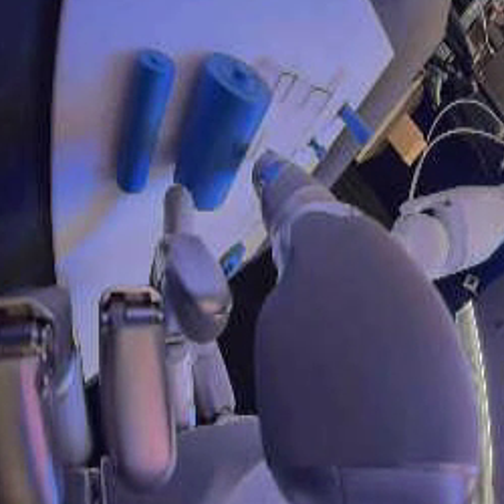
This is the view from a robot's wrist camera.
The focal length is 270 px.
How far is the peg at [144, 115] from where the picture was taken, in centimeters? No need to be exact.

9 cm

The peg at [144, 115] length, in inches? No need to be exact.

2 in

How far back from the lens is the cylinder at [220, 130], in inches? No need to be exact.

4 in

